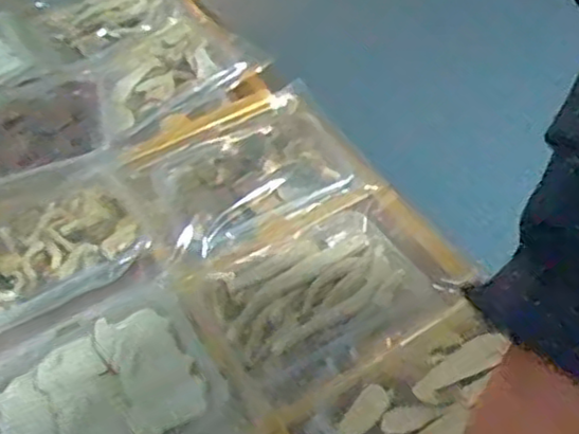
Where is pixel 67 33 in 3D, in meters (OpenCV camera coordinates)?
(-0.247, -0.204, 0.813)

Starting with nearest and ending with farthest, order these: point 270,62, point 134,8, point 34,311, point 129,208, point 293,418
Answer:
point 293,418
point 34,311
point 129,208
point 270,62
point 134,8

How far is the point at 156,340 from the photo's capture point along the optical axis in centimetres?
53.6

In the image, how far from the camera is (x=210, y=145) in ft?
2.22

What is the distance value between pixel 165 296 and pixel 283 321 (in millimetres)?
94

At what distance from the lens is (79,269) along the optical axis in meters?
0.58

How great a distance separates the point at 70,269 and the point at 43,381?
97 mm

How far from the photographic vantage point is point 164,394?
20.25 inches

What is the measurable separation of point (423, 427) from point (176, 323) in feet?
0.63

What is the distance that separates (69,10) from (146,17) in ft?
0.34

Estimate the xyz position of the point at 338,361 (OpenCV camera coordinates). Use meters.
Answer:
(0.034, 0.102, 0.517)

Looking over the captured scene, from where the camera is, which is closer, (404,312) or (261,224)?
(404,312)

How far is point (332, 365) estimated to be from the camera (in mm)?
515

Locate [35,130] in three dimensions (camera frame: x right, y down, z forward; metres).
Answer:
(-0.240, -0.082, 0.691)

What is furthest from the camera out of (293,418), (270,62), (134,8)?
(134,8)

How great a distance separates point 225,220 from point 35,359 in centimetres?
18.2

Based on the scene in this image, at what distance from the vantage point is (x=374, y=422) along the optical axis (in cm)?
47.9

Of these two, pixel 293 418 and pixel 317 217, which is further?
pixel 317 217

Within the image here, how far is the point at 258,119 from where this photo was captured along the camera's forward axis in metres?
0.70

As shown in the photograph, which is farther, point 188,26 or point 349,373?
point 188,26

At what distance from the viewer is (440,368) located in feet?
1.62

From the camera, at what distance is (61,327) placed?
0.55 m

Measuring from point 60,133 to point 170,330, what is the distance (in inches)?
9.79
